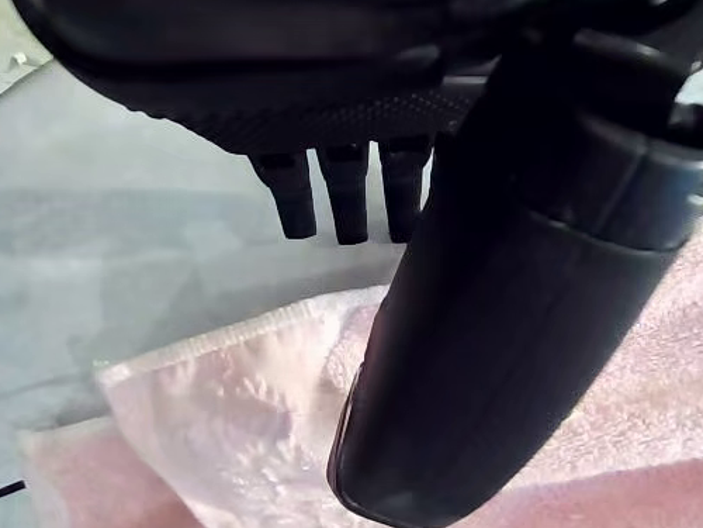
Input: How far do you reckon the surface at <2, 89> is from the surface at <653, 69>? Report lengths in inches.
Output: Around 12.8 inches.
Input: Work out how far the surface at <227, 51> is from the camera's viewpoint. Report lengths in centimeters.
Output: About 6.6 centimeters.
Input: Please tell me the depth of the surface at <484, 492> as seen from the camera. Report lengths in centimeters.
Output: The depth is 6.8 centimeters.
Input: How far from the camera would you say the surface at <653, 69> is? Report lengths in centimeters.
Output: It's 4.6 centimeters away.
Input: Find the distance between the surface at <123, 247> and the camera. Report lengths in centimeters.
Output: 24.7 centimeters or so.
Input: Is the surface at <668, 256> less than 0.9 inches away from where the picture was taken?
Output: No
